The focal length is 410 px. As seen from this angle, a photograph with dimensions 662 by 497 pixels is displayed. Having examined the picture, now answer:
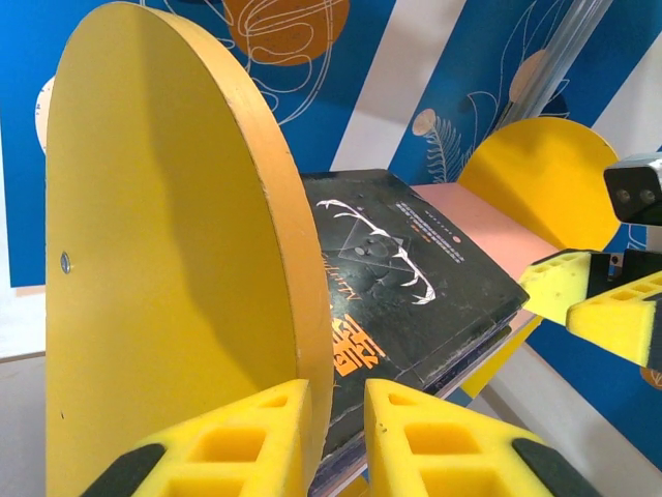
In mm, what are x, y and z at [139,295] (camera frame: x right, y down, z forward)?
(-71, 17, 148)

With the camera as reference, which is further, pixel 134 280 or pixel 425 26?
pixel 425 26

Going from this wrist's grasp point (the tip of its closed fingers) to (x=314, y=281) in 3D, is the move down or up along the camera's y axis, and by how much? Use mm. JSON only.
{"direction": "up", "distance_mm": 27}

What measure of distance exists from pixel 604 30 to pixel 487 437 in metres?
0.884

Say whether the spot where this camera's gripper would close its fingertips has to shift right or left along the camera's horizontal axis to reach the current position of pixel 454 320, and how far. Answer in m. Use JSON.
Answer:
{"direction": "right", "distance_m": 0.061}

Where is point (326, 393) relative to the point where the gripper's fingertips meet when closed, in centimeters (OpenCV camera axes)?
(-0.3, 0.1, 0.6)

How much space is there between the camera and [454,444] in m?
0.071

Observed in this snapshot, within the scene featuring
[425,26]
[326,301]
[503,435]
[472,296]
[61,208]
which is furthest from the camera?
[425,26]

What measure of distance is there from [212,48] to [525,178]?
0.500 meters

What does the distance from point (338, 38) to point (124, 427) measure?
1.649ft

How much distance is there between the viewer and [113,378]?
182 millimetres

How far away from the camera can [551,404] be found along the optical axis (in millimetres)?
800

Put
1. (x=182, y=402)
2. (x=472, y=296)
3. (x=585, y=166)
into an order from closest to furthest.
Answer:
1. (x=182, y=402)
2. (x=472, y=296)
3. (x=585, y=166)

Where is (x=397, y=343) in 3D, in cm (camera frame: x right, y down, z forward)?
(2.9, 4.1, 17.7)

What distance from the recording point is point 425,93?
2.173 ft

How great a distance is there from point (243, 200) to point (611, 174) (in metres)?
0.278

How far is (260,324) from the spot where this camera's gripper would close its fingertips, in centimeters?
2.6

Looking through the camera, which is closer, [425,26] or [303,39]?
[303,39]

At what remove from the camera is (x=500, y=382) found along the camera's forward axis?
886mm

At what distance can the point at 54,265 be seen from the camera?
224 mm

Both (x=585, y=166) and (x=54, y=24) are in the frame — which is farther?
(x=585, y=166)

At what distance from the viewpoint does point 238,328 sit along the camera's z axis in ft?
0.352

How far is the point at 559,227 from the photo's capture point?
1.648 feet

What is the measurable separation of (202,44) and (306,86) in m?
0.467

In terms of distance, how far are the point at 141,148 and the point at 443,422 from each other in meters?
0.119

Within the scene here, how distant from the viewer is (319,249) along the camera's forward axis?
9.8 cm

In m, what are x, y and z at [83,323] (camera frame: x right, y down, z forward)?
(-0.124, 0.038, 0.202)
